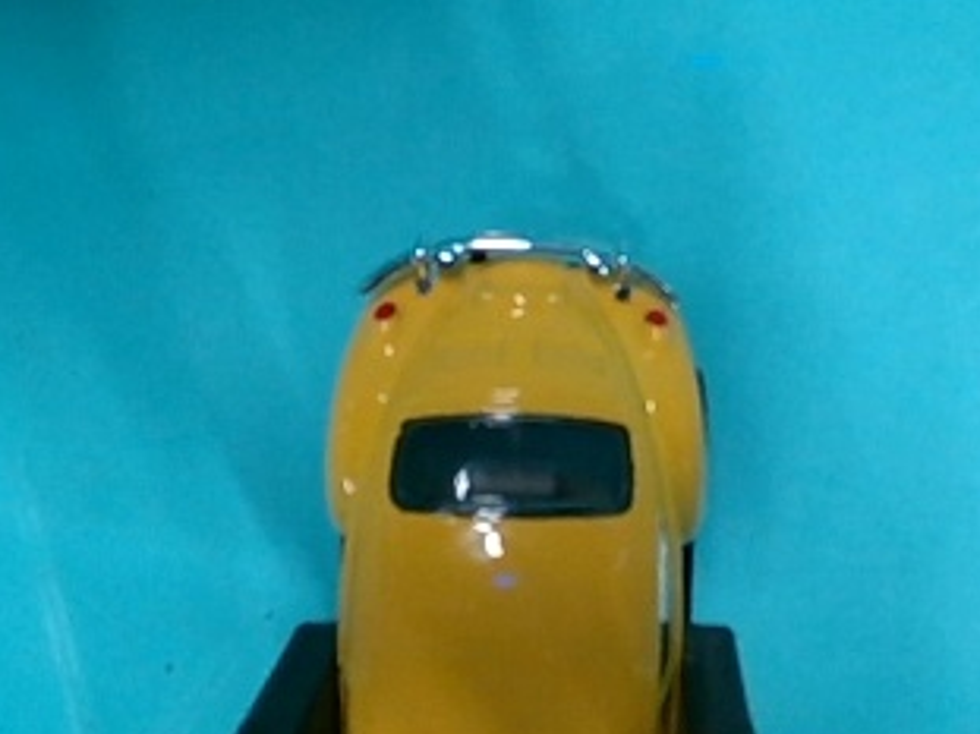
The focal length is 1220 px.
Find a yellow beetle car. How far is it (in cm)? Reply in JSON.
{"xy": [518, 404], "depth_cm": 14.0}
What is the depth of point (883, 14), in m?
0.163
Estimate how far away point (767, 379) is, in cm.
17.5
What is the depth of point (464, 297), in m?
0.150
